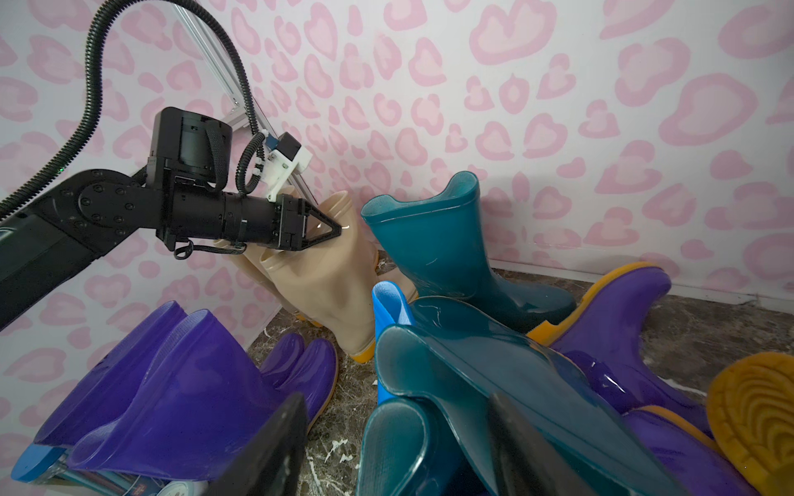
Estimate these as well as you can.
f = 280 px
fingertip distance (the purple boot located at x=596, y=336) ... 36.3 cm
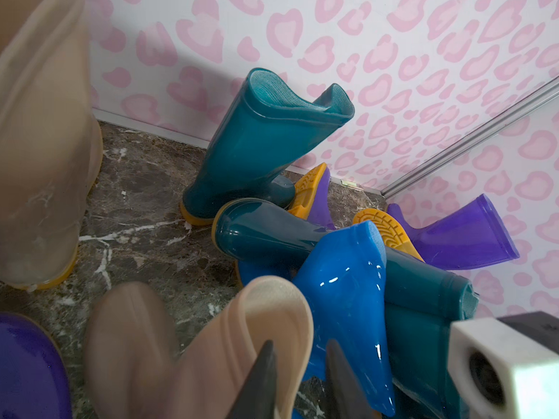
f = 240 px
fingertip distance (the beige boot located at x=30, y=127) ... 15.9 cm
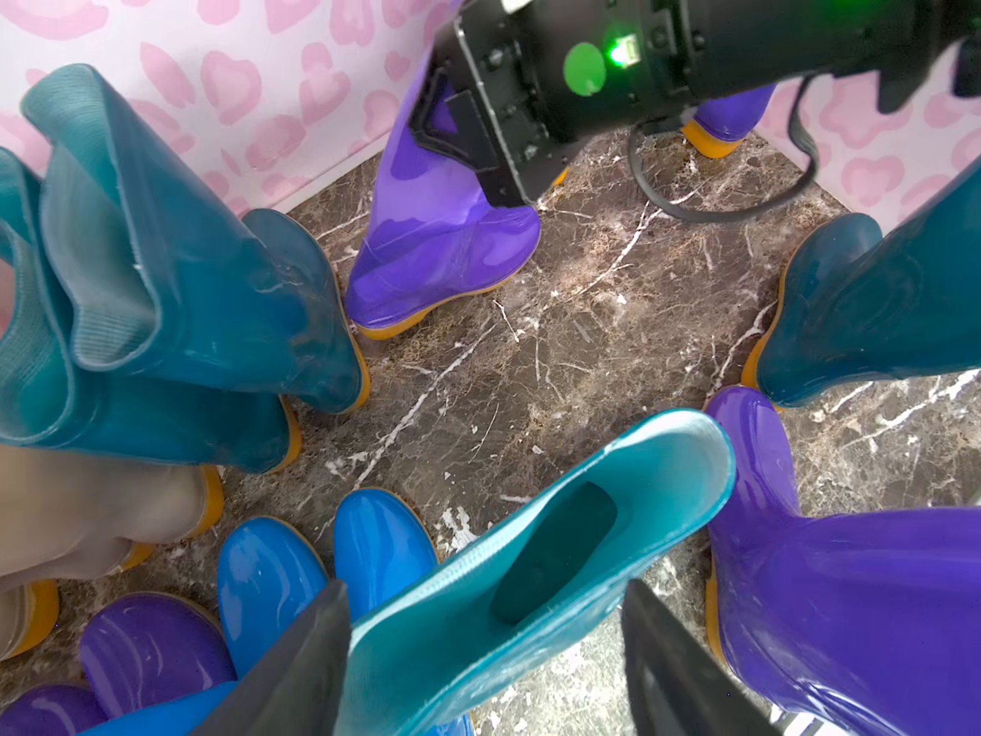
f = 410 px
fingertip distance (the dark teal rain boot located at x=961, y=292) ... 32.3 cm
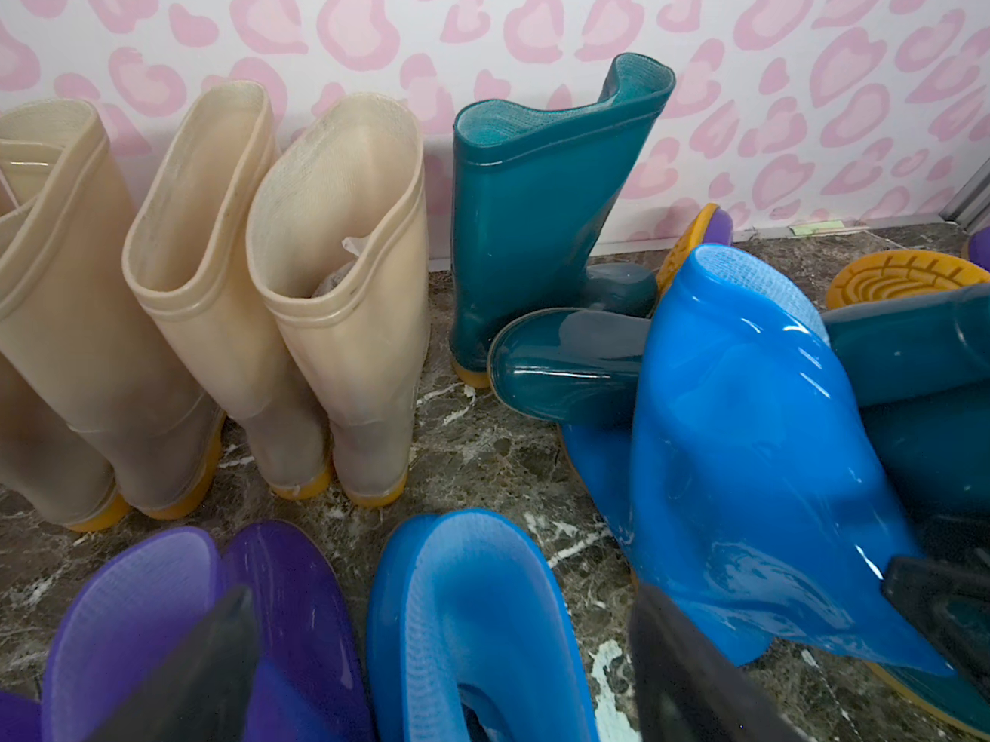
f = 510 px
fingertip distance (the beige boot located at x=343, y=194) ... 27.3 cm
